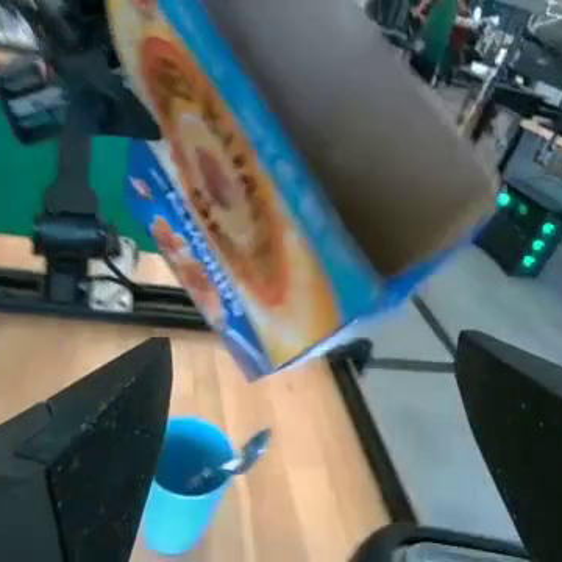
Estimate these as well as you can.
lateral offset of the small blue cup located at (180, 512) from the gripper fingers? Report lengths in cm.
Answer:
Left: 7 centimetres.
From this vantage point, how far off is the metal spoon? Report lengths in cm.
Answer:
40 centimetres.
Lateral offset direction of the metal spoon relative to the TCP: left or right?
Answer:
Left.
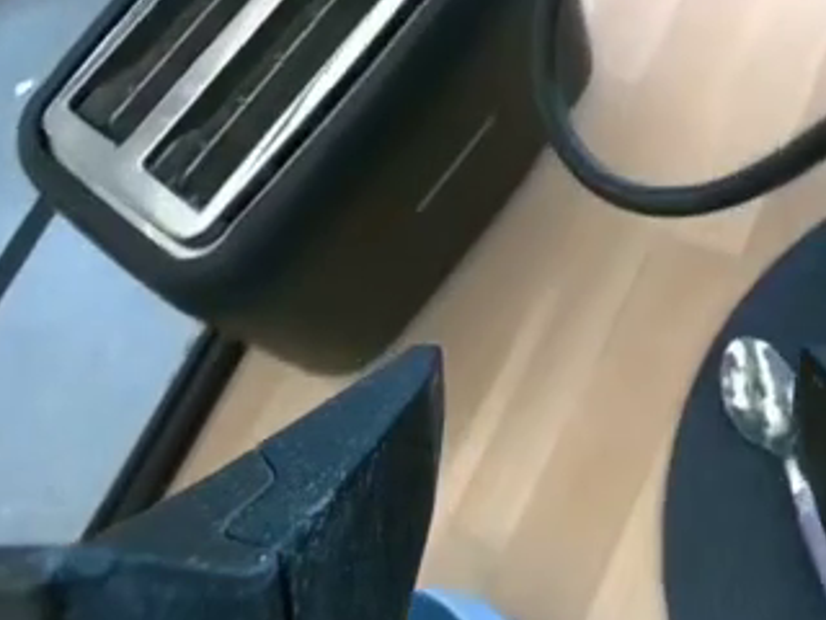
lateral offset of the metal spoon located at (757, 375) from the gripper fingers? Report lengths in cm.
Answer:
Right: 9 centimetres.
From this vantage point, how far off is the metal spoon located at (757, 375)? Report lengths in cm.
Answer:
40 centimetres.
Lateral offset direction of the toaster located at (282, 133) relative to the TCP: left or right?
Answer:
Left.
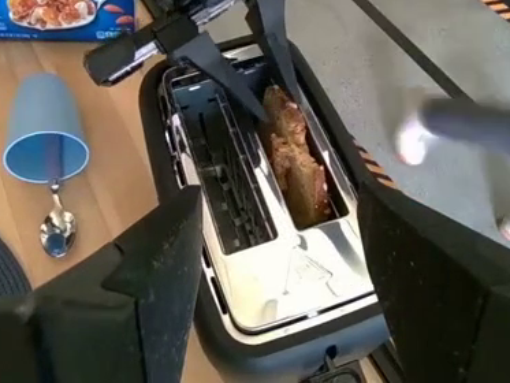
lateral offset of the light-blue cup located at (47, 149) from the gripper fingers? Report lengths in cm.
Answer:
Left: 21 centimetres.
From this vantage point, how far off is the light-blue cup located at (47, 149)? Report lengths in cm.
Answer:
47 centimetres.
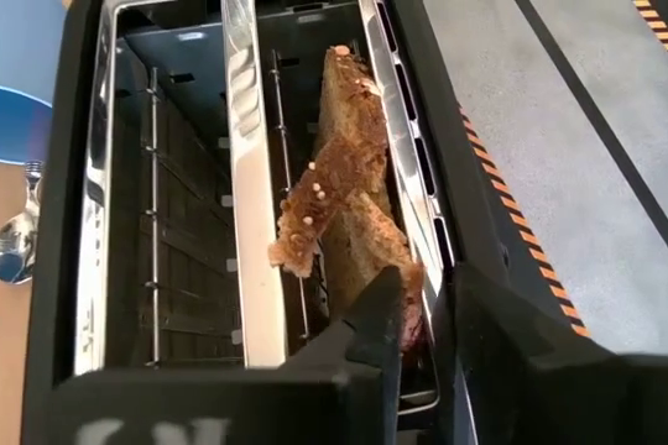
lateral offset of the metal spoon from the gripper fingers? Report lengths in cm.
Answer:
Left: 24 centimetres.
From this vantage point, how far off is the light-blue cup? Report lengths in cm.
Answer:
24 centimetres.
